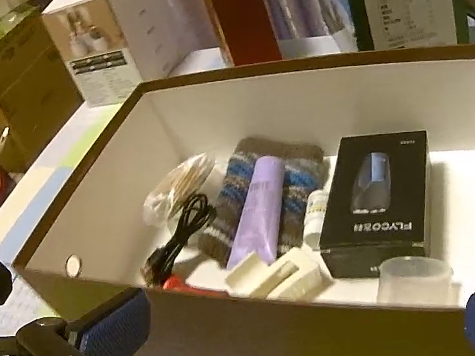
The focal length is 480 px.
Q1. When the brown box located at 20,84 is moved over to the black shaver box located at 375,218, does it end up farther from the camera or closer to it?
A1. Closer

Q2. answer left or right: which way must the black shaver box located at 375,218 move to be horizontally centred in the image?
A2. Left

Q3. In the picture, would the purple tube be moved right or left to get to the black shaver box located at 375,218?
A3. Right

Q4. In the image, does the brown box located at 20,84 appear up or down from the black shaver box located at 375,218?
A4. Up

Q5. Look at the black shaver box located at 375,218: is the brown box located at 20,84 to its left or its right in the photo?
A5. Left

